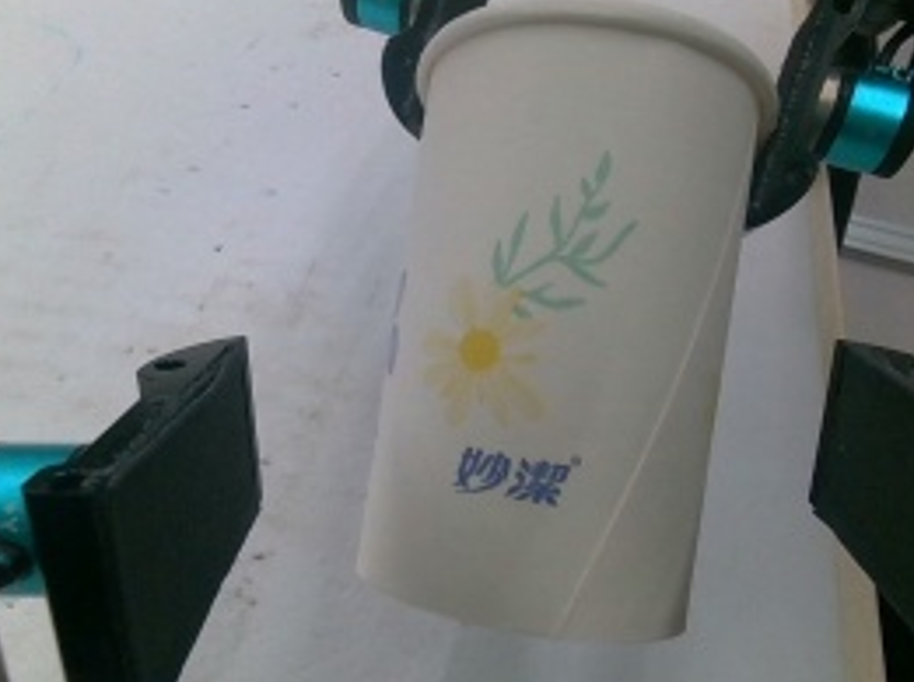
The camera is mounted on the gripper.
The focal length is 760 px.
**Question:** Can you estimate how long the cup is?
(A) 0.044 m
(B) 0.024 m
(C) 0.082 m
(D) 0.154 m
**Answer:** (C)

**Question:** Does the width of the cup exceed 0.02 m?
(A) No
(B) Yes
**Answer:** (B)

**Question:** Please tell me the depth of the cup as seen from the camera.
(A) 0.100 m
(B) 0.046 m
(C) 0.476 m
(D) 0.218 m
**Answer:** (A)

